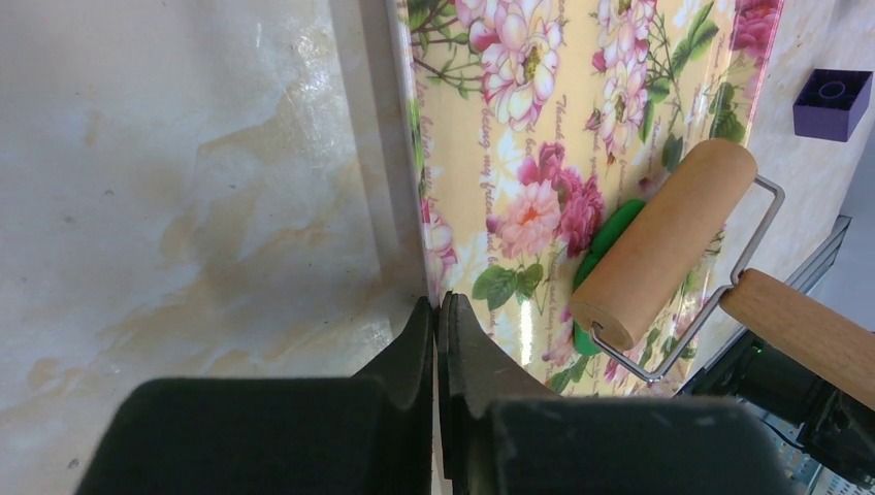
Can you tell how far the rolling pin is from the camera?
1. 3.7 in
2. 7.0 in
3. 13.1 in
2
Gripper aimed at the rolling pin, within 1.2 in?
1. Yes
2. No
2
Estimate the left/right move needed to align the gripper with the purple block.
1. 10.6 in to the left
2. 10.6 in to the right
2
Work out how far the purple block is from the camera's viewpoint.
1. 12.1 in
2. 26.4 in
1
